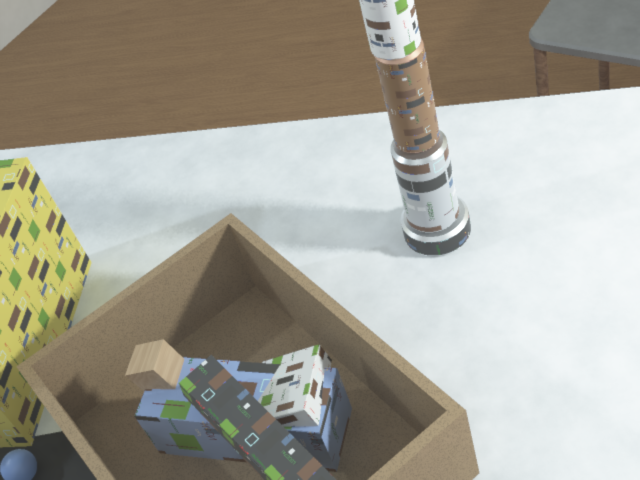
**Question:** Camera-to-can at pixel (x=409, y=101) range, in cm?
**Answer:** About 101.9 centimeters

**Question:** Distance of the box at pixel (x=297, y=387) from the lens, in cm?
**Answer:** About 96.9 centimeters

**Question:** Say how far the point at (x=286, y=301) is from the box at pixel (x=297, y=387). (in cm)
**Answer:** About 17.8 centimeters

